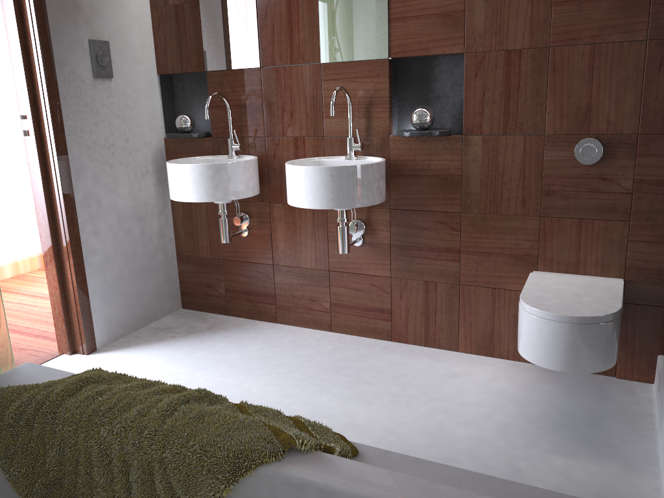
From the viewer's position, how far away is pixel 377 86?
2444 millimetres

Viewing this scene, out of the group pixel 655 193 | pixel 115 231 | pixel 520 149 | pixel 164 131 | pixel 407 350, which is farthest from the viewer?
pixel 164 131

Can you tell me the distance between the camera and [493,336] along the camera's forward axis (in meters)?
2.48

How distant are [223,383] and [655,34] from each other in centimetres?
205

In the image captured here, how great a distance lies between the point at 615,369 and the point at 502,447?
2.40 ft

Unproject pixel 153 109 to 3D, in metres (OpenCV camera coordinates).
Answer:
(-0.91, -0.71, 2.94)

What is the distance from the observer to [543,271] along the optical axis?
2.32 m

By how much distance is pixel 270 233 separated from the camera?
9.40 feet

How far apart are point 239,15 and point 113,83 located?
67cm

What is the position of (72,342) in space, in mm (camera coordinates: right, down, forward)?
(-1216, 436, 2692)

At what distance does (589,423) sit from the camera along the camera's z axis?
198 cm

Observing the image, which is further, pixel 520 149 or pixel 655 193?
pixel 520 149

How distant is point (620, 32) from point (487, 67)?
462 mm

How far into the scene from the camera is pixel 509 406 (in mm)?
2104

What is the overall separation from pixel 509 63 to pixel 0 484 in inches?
81.7

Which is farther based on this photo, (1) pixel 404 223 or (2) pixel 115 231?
(2) pixel 115 231

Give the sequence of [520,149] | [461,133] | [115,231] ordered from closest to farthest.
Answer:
1. [520,149]
2. [461,133]
3. [115,231]

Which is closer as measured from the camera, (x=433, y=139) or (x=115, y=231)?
(x=433, y=139)

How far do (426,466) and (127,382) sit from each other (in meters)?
0.73

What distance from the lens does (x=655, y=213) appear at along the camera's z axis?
6.84 feet

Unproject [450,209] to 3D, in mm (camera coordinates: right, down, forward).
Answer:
(503, -168, 2429)

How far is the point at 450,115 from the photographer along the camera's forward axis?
2.45 metres

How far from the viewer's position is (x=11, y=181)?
3958mm
